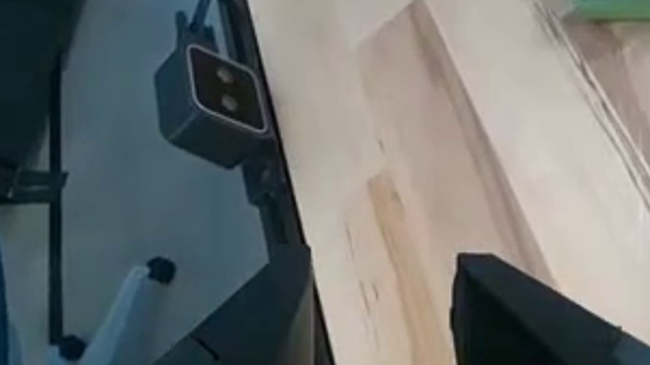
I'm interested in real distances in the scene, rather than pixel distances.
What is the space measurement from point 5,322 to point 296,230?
112.0 centimetres

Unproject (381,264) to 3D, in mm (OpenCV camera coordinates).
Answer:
(22, 32, 281)

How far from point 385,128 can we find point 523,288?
21.7 centimetres

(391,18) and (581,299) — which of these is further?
(391,18)

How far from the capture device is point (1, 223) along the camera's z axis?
247.7cm

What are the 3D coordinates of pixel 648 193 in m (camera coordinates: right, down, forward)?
(0.102, 0.003, 0.221)

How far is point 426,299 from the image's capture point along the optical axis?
0.263 m

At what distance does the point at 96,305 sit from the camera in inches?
75.53

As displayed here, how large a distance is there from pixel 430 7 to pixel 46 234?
2.160 metres

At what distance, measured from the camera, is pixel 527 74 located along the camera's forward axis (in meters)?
0.264

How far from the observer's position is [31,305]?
2150mm

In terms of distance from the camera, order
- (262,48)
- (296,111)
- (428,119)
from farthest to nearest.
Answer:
(262,48)
(296,111)
(428,119)

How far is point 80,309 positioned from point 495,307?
2029 mm

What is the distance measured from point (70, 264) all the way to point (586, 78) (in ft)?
6.661

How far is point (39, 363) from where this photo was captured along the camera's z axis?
6.465 ft

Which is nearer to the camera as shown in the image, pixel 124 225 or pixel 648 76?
pixel 648 76

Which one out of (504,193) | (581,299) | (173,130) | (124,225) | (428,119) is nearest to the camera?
(581,299)

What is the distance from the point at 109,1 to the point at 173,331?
4.484 ft

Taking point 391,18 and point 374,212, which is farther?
point 391,18

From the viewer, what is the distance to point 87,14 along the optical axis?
8.445 ft

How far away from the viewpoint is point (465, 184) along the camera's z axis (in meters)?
0.267

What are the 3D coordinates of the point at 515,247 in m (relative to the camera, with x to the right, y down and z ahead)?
(0.066, 0.022, 0.246)

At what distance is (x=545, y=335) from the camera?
74 mm
